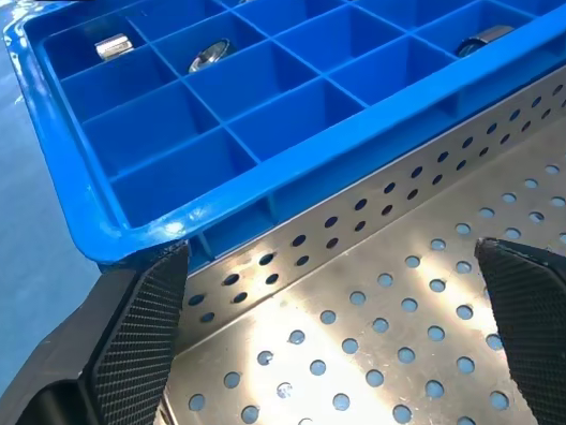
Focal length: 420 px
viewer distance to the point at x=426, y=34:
23.3 cm
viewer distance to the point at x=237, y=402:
16.2 cm
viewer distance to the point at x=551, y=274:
7.4 cm
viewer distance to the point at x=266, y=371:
16.9 cm
